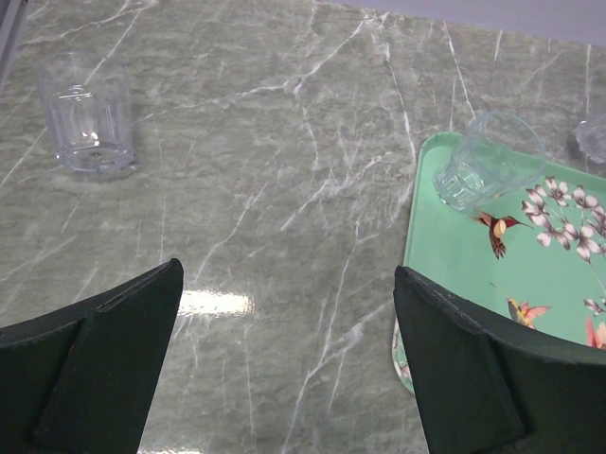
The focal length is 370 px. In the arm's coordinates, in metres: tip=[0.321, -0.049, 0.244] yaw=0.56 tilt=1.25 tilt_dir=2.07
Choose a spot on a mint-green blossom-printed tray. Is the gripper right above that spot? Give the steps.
Mint-green blossom-printed tray: at (526, 259)
Where the gripper would land: (256, 329)
Gap right in the image ≈ 0.308 m
Gap up in the image ≈ 0.086 m
Image right, in the arm's axes = (cos(yaw), sin(yaw)) = (cos(0.56), sin(0.56)) = (0.847, 0.531)
Image up, in the arm's axes = (-sin(yaw), cos(yaw)) = (-0.531, 0.847)
Move = gap right × image right + gap up × image up = 0.308 × (0.847, 0.531) + 0.086 × (-0.531, 0.847) = (0.215, 0.236) m
Goal = tip + move = (0.321, -0.049) + (0.215, 0.236) = (0.536, 0.187) m
Length of the move = √(0.215² + 0.236²) = 0.319 m
Lined up (within 0.02 m)? 0.319 ≥ 0.02, so no
